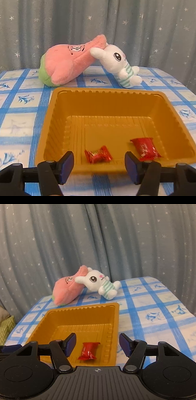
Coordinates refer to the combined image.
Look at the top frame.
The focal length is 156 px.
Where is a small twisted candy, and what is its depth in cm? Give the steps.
Location: (97, 156)
Opposite edges: (86, 158), (109, 152)
Size in the image = √((109 − 86)² + (158 − 152)²) = 24 px
Physical size ≈ 4.3 cm
Depth = focal length × physical size ÷ size in the image = 156 × 4.3 ÷ 24 = 27.9 cm
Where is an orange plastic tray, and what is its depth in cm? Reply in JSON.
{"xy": [108, 91], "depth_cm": 35.1}
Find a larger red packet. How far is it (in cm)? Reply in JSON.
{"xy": [145, 150], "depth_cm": 27.4}
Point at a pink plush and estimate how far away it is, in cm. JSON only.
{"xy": [68, 62], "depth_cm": 42.7}
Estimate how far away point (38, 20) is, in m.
0.531
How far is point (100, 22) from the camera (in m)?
0.556
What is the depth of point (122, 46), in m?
0.676
